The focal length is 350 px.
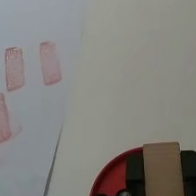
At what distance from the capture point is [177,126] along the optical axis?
22.2 cm

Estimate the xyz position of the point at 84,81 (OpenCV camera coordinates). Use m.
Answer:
(-0.009, -0.012, 0.252)

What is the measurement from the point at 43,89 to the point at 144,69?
72 millimetres

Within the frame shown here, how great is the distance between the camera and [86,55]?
26.6 centimetres

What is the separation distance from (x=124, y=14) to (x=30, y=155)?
0.136m

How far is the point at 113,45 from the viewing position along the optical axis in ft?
0.885

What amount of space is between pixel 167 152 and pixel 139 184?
0.069 ft

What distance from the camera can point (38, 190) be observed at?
0.210 meters

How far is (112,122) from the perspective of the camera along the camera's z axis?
9.07 inches

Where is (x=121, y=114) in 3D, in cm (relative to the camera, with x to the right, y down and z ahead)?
(1.6, 1.0, 23.3)

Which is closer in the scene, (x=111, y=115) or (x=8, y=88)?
(x=111, y=115)

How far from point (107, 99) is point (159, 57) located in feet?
0.171

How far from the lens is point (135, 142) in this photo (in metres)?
0.219

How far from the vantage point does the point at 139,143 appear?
21.9cm

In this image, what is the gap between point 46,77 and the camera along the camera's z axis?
258 mm

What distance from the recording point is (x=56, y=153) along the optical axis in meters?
0.222

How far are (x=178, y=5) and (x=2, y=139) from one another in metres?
0.171

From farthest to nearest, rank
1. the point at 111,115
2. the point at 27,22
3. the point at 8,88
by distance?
the point at 27,22 → the point at 8,88 → the point at 111,115

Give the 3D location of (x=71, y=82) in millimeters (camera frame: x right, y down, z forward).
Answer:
(-17, -11, 253)

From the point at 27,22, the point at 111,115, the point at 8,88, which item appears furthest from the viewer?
the point at 27,22

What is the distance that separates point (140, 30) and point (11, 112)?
4.49 inches

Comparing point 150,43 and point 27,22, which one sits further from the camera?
point 27,22

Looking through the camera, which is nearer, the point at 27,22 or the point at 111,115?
the point at 111,115
